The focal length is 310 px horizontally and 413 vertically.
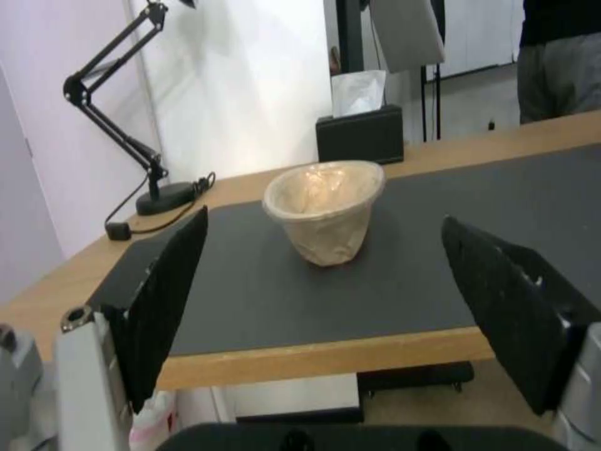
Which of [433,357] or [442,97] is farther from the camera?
[442,97]

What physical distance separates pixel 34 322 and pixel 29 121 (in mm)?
755

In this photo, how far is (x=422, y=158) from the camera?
0.686 metres

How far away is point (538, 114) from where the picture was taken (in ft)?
3.702

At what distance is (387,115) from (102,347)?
69.5cm

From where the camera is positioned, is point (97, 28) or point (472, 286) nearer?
point (472, 286)

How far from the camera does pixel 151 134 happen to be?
88.5 cm

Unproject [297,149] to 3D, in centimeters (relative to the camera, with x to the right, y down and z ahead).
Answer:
(-0.8, -16.9, 88.3)

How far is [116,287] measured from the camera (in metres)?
0.083

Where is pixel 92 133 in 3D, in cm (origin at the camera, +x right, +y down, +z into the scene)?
(-61.3, -20.8, 89.1)

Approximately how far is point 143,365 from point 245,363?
0.713 ft

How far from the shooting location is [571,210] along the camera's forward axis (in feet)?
1.231

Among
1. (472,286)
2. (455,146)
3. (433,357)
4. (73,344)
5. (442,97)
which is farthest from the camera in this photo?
(442,97)

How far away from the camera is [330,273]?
1.196ft

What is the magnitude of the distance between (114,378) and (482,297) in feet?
0.360

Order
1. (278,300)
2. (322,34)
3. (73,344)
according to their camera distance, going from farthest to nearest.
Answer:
(322,34), (278,300), (73,344)

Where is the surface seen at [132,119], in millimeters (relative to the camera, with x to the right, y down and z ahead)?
(-487, -234, 879)

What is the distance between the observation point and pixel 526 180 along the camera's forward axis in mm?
475

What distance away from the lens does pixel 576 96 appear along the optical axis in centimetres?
94.2

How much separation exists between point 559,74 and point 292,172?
103.3 cm

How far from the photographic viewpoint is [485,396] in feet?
3.770

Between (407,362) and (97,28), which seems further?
(97,28)

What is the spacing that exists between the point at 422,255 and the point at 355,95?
455 millimetres
